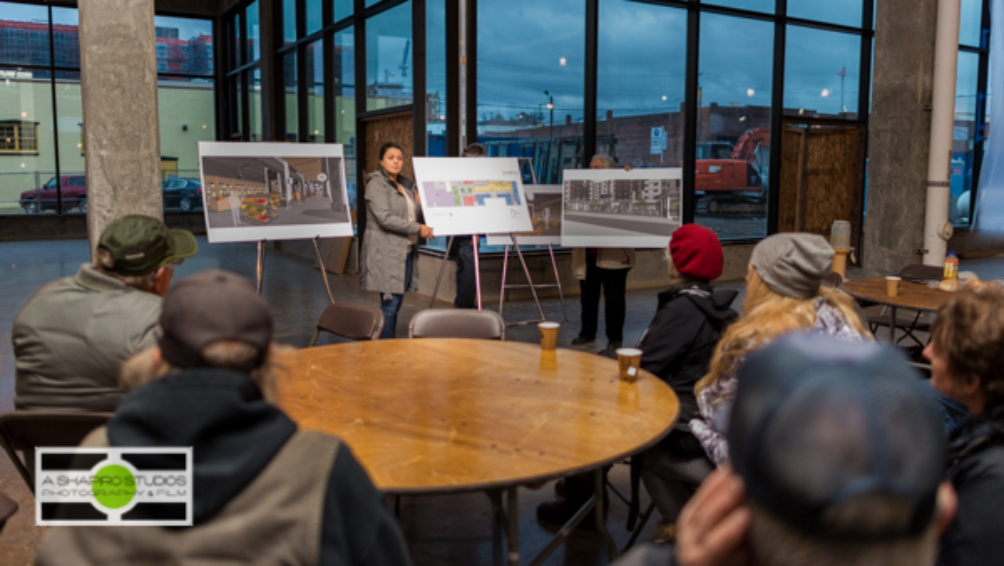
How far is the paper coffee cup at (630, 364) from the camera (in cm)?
272.5
